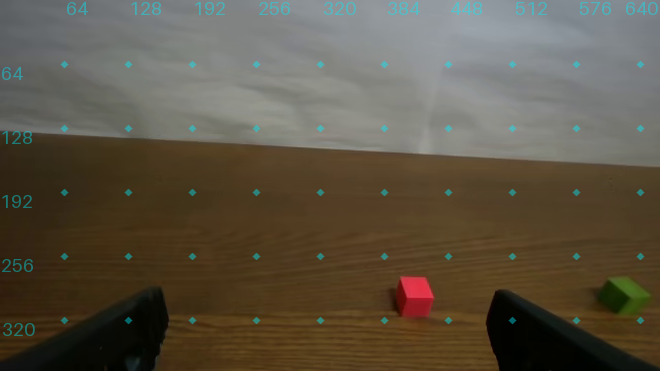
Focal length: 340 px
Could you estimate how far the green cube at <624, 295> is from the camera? ~33.8 cm
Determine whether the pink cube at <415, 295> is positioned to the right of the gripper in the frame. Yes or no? yes
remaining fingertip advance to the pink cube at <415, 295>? ~16.2 cm
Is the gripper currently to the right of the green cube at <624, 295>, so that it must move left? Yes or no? no
